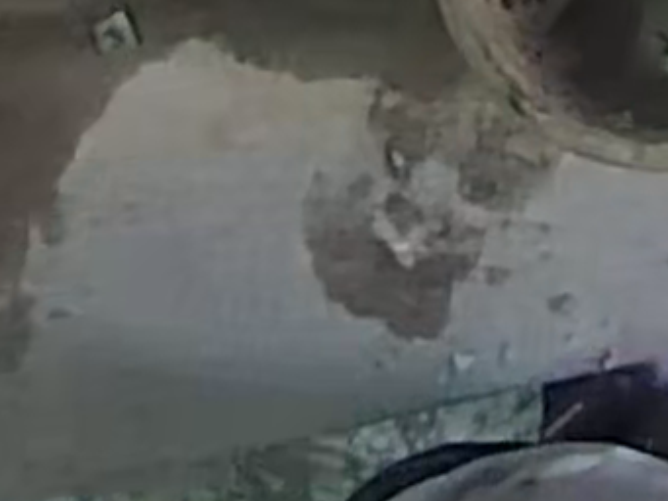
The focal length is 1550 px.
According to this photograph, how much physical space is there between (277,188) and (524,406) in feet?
1.983

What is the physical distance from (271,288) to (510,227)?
162 mm

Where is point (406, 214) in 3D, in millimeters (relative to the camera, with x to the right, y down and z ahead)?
(46, -23, 977)

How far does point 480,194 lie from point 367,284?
0.310 ft

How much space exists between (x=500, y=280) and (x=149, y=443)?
25.1 centimetres

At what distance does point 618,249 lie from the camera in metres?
0.958

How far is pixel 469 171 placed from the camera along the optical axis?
3.171 feet

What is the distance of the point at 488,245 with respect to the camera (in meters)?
0.967

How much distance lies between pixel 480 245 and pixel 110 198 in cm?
24.2

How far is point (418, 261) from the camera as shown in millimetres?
982

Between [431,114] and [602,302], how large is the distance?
0.161 m

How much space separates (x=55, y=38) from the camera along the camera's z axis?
3.281 ft

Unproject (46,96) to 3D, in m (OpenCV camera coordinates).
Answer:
(-0.182, -0.099, 1.007)

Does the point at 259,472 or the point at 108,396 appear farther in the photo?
the point at 259,472

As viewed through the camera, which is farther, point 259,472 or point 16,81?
point 259,472

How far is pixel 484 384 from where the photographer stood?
982 mm

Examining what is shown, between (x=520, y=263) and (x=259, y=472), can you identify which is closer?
(x=520, y=263)

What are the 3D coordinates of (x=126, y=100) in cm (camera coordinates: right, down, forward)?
(-13.2, -9.7, 101.1)

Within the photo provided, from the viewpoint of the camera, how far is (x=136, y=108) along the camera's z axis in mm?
1010

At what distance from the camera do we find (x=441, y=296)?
981 millimetres

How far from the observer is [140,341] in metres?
1.026
